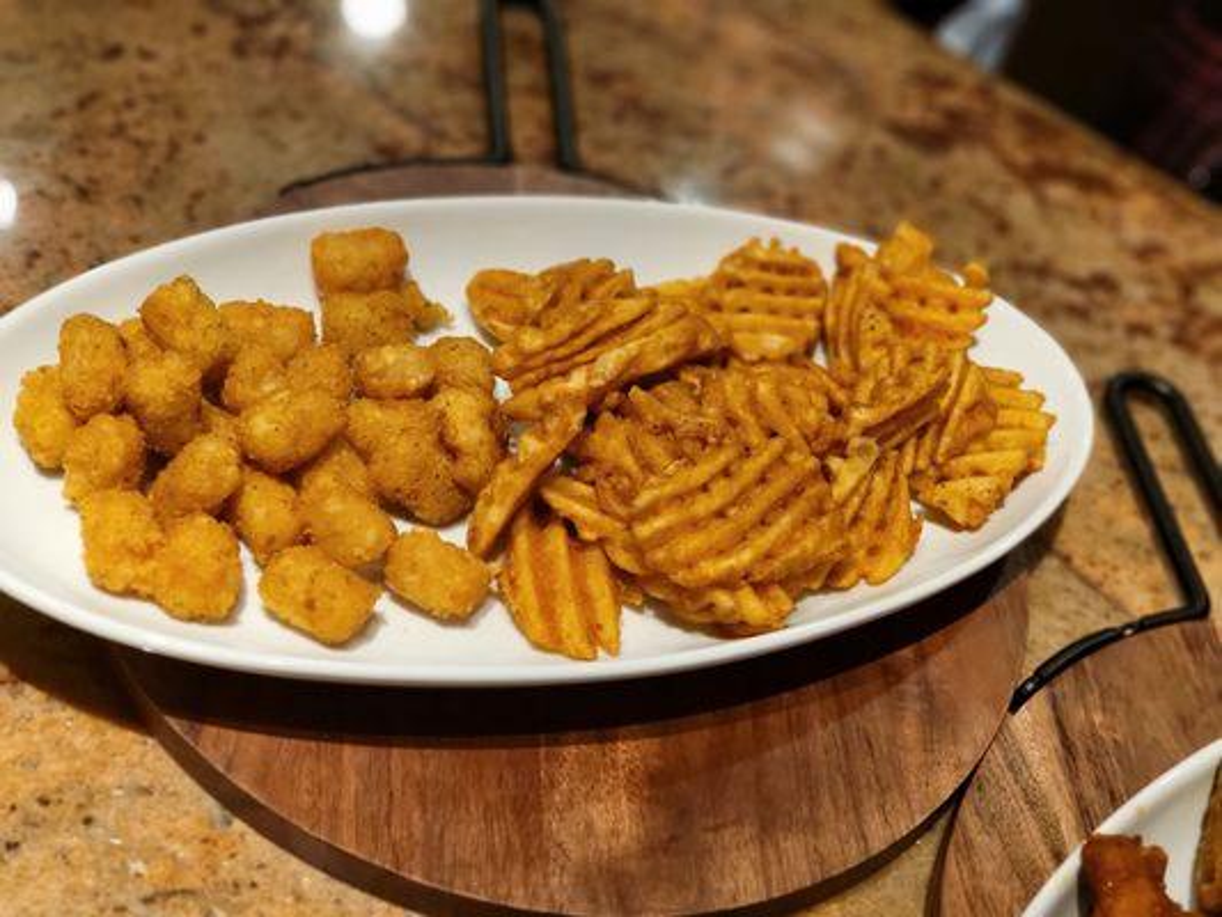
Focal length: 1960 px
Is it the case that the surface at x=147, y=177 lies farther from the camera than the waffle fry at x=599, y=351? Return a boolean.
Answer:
true
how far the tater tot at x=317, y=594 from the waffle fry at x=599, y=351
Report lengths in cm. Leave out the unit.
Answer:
11.0
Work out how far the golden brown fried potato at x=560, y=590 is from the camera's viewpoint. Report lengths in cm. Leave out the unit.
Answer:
50.5
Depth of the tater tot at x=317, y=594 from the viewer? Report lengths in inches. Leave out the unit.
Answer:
19.2
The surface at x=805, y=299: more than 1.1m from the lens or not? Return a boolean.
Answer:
false
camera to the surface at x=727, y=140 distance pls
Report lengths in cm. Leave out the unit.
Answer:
77.6
